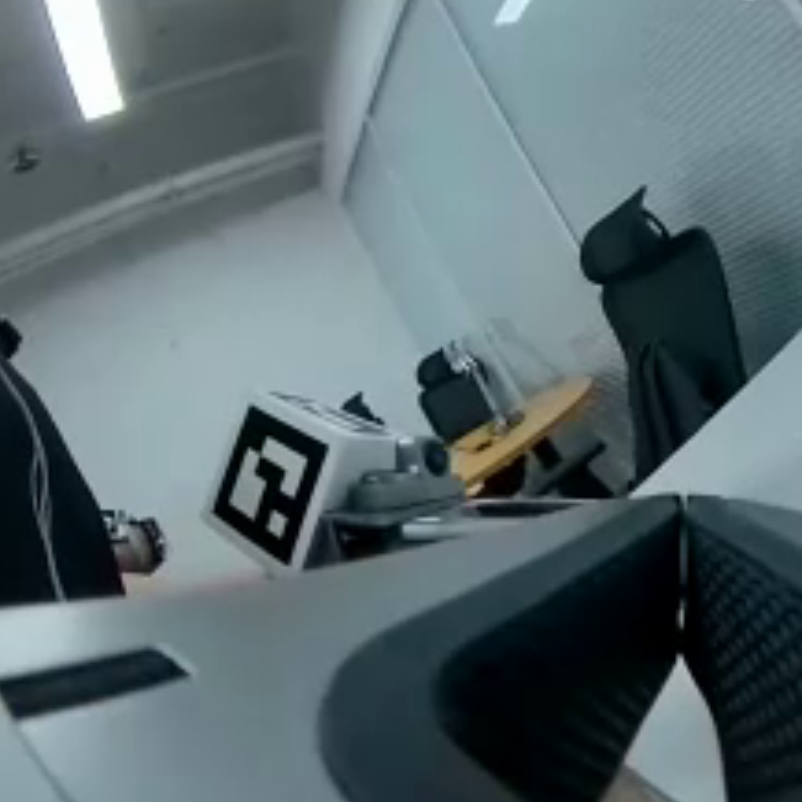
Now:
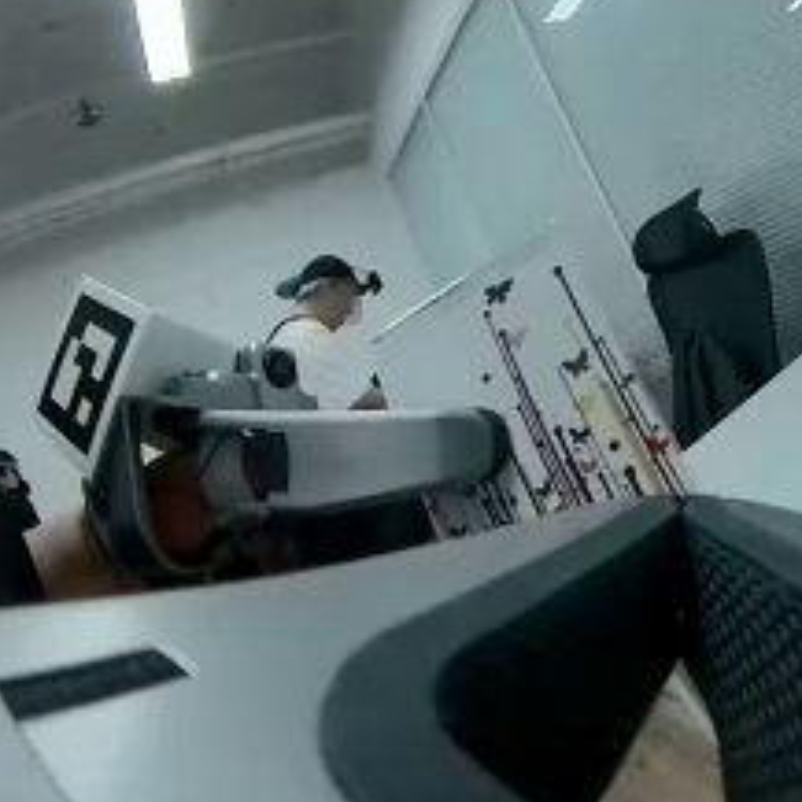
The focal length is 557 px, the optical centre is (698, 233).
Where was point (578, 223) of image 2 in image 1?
[530, 235]
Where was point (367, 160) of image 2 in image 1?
[320, 184]
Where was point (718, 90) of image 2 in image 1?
[660, 78]
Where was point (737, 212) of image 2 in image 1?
[690, 210]
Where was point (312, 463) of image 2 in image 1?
moved
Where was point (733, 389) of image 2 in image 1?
[695, 407]
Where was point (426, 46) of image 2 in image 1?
[364, 59]
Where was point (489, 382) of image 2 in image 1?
moved
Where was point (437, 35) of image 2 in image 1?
[374, 47]
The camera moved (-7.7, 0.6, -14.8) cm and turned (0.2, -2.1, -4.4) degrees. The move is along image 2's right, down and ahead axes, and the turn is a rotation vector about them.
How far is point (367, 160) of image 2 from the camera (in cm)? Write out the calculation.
In image 1: (320, 184)
Lens distortion: too large to triangulate
Estimated depth ≈ 391.5 cm
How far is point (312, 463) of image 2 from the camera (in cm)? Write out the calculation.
In image 1: it moved, so can't triangulate
Estimated depth ≈ 15.1 cm
